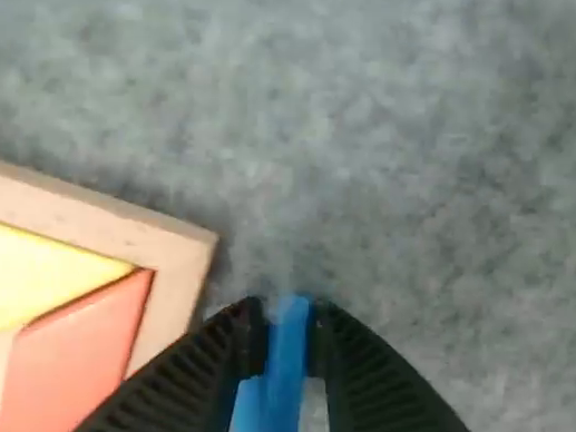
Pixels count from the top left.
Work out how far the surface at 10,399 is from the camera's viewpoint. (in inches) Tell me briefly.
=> The surface at 10,399 sits 5 in from the camera.
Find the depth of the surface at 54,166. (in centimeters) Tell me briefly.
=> Along the camera's viewing axis, the surface at 54,166 is 11 cm out.
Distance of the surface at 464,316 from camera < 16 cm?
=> yes
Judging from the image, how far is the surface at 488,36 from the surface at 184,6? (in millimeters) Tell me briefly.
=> Measured point to point, the surface at 488,36 and the surface at 184,6 are 59 mm apart.
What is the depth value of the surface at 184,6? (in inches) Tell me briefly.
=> Seen from the camera, the surface at 184,6 lies at a depth of 4 in.
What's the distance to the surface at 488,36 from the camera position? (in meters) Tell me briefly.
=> The z-distance from the camera to the surface at 488,36 is 0.10 m.
